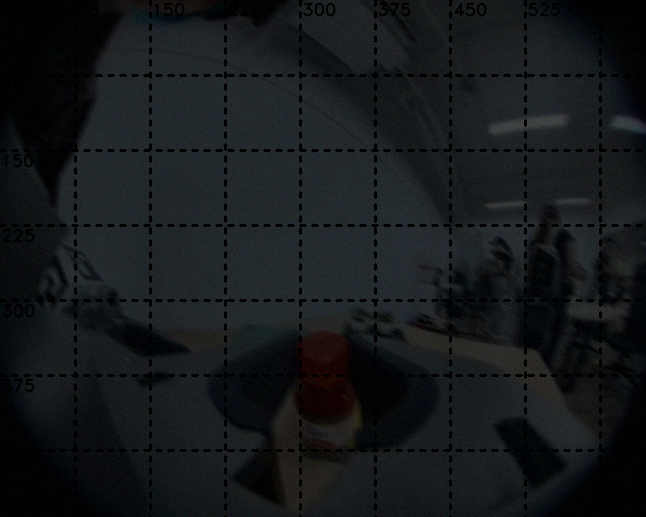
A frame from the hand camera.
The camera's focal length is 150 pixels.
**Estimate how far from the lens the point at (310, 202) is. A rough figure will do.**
87 cm or so.

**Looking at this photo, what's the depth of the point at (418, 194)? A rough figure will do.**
226 cm.

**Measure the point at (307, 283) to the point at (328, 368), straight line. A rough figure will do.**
79 cm

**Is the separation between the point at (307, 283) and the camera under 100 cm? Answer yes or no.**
yes

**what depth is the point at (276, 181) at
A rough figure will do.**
Close to 73 cm.

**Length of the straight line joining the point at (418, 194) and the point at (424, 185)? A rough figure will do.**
It comes to 70 cm.

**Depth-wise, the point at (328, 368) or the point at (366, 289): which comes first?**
The point at (328, 368).

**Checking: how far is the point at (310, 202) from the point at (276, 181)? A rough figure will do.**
~23 cm

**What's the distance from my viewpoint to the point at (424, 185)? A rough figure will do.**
263 cm, roughly.

